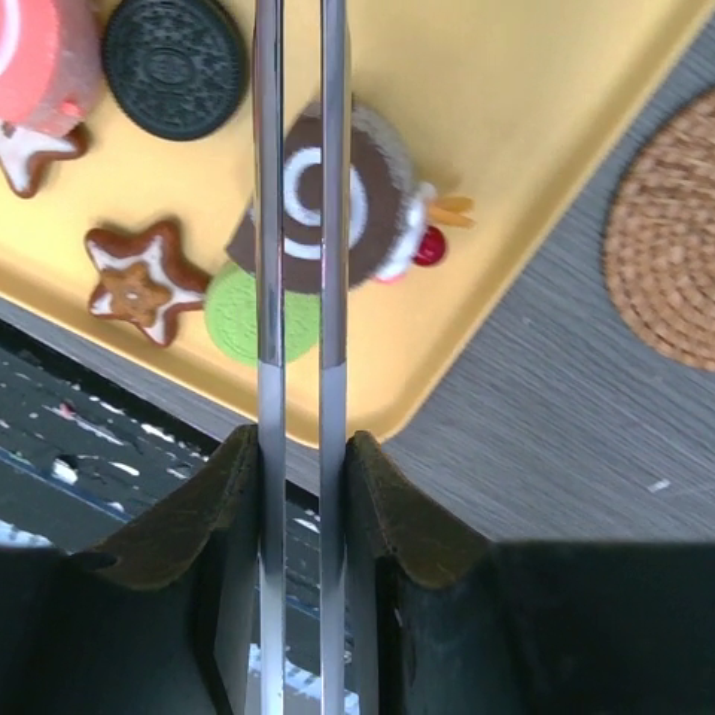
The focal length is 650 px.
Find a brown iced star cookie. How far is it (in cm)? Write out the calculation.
Pixel: (152, 283)
Endpoints: (145, 231), (153, 341)
Span in the image = √((153 - 145)² + (341 - 231)²) = 110 px
Actual span ≈ 4.3 cm
Depth = focal length × actual span / span in the image = 650 × 4.3 / 110 = 25.4 cm
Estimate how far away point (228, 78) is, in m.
0.199
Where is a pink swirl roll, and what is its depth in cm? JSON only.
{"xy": [3, 51], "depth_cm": 17.6}
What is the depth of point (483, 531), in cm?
29.7
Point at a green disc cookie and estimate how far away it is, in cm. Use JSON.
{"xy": [231, 289], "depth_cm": 23.4}
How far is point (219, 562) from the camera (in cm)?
8.8
